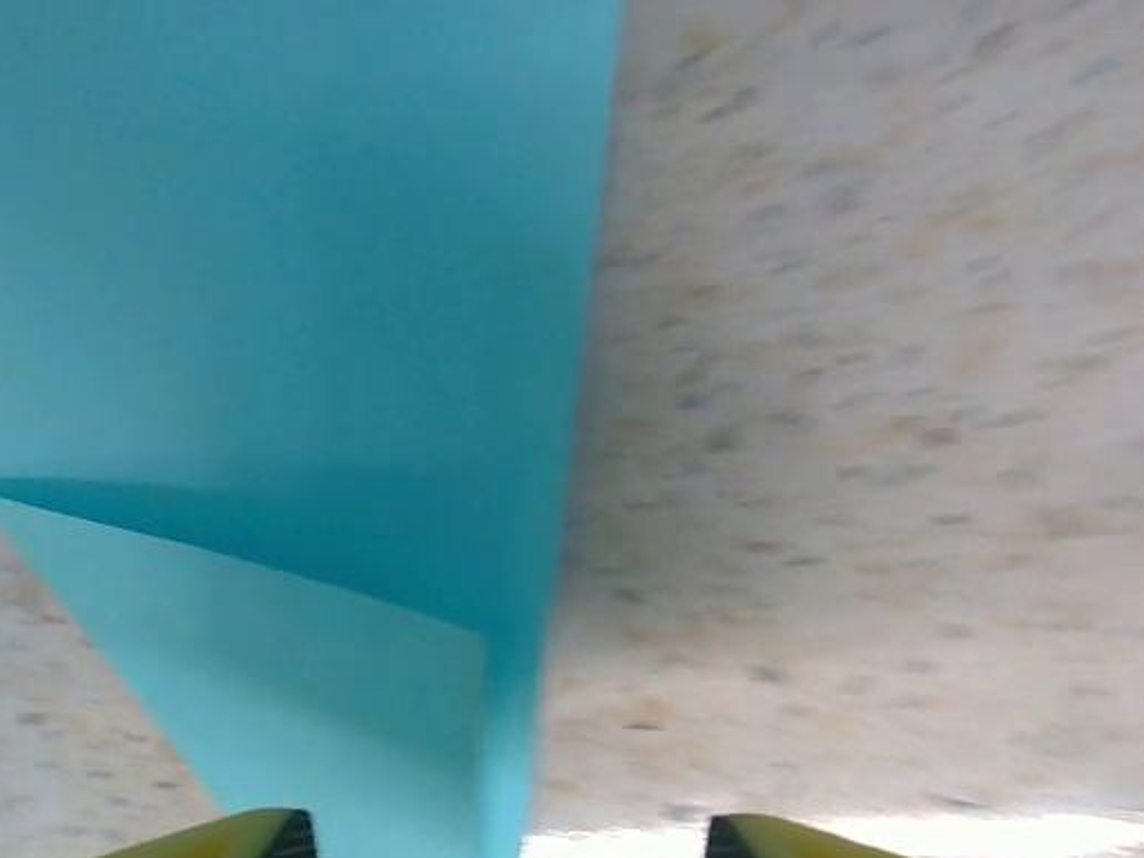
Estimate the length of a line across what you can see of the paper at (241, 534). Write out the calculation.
Real size ≈ 8.9 cm
Opposite edges: (12, 534), (558, 534)
Apparent size = 558 − 12 = 546 px
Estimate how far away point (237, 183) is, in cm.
12.5
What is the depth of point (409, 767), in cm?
13.8
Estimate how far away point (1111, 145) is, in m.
0.11
